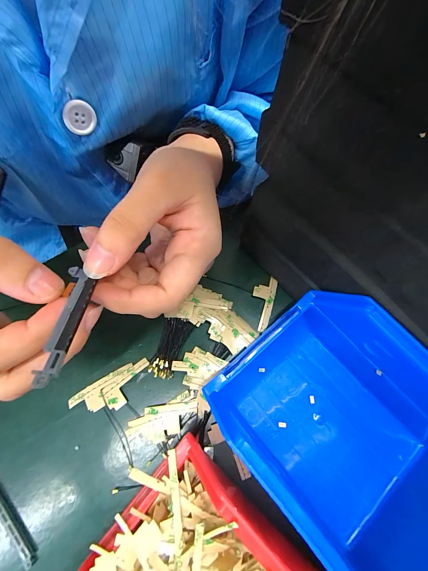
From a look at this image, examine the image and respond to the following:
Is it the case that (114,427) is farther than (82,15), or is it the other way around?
(114,427)

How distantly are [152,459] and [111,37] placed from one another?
0.862 ft

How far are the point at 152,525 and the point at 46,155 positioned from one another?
0.26 metres

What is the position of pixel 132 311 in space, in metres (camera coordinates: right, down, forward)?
(-0.043, 0.013, 0.125)

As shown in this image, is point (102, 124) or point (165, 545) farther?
point (102, 124)

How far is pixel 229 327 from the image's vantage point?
19.3 centimetres

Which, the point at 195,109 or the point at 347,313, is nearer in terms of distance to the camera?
the point at 347,313

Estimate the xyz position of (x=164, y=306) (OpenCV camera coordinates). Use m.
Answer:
(-0.027, 0.011, 0.130)

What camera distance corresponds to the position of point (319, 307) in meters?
0.17

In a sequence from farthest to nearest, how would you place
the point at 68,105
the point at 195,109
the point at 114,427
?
the point at 195,109 > the point at 114,427 > the point at 68,105

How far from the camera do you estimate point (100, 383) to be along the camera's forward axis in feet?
0.60

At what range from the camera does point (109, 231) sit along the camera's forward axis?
115 millimetres

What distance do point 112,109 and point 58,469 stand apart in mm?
249

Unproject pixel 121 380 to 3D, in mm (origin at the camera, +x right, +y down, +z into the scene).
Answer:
(-72, 73, 184)

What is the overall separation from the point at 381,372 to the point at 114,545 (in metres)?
0.18

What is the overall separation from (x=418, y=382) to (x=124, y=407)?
19.1cm

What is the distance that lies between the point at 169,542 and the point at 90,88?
0.27m

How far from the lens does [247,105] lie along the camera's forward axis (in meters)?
0.22

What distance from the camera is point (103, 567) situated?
0.12 m

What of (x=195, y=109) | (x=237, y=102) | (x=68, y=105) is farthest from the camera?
(x=237, y=102)

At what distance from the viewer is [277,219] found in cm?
17.8

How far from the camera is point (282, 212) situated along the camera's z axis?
0.17 metres

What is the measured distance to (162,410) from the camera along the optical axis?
174 mm
